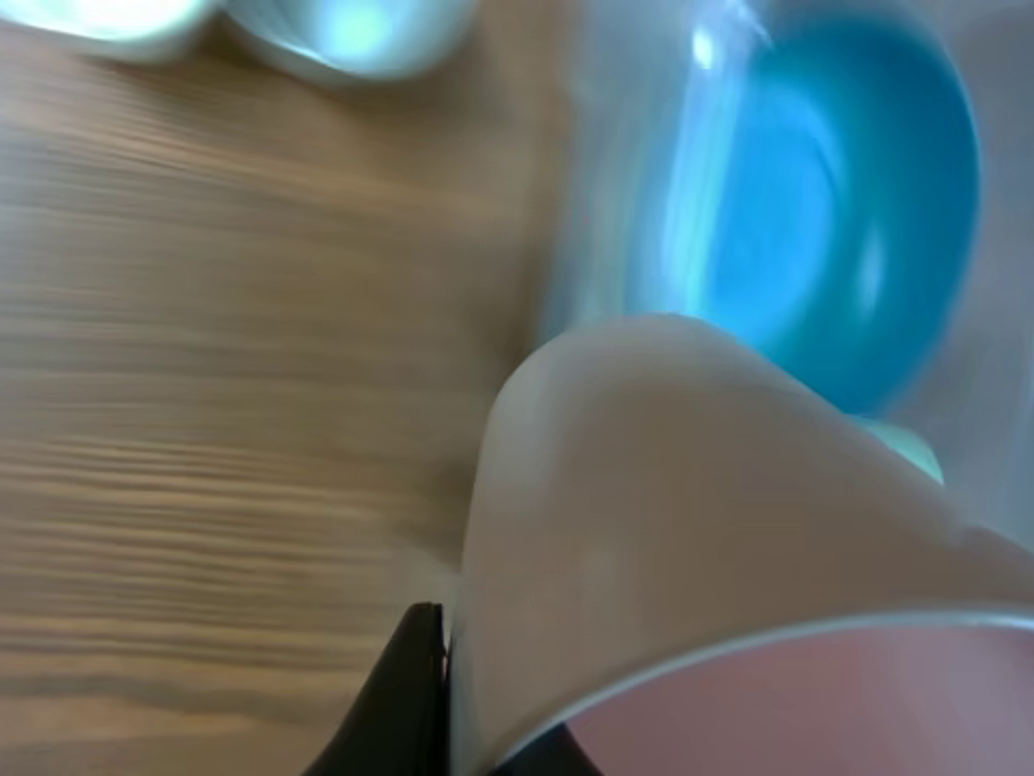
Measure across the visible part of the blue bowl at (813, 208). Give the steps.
True span ≈ 17.2 cm
Edge pixels: (678, 124), (966, 261)
Apparent span = √((966 - 678)² + (261 - 124)²) = 319 px
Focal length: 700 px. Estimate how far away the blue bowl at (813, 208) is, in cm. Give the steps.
Distance from the camera = focal length · true span / apparent span = 700 · 17.2 / 319 = 37.7 cm
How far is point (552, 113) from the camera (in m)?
0.339
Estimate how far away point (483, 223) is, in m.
0.340
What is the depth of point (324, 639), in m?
0.360
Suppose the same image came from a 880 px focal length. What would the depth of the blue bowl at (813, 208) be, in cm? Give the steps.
Distance from the camera = focal length · true span / apparent span = 880 · 17.2 / 319 = 47.4 cm
